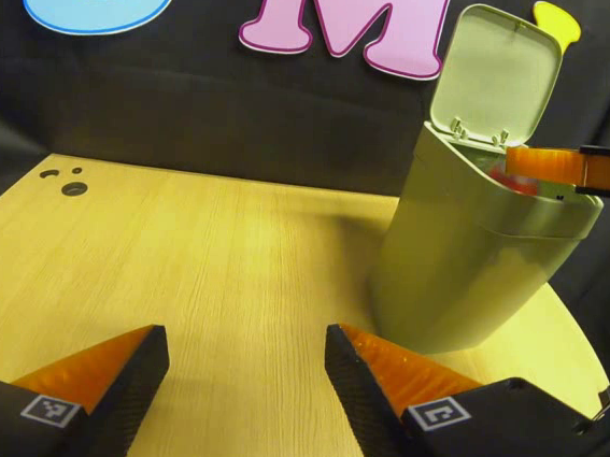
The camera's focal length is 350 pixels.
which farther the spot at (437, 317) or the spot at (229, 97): The spot at (229, 97)
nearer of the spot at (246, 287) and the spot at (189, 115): The spot at (246, 287)
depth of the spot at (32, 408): 62 mm
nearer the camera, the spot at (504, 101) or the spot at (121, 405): The spot at (121, 405)
